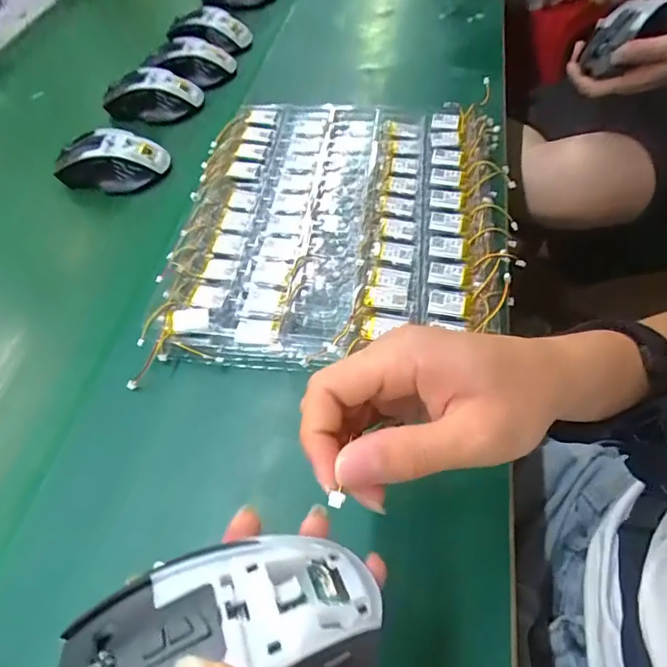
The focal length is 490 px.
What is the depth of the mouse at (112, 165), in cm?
50.4
